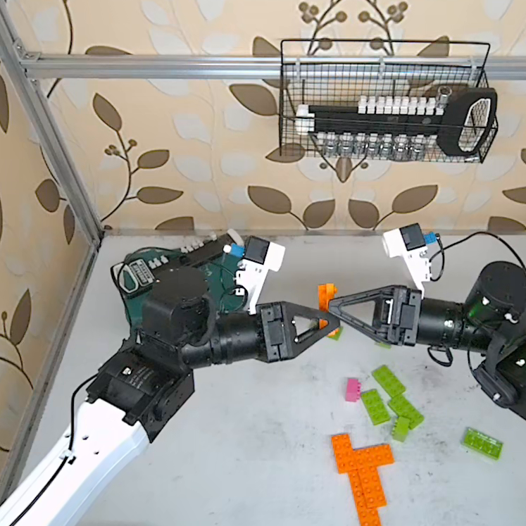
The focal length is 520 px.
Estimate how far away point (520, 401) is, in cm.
56.5
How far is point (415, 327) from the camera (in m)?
0.576
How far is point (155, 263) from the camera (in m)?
1.087
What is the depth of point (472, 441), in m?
0.912
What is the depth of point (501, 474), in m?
0.878
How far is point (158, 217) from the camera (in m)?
1.241
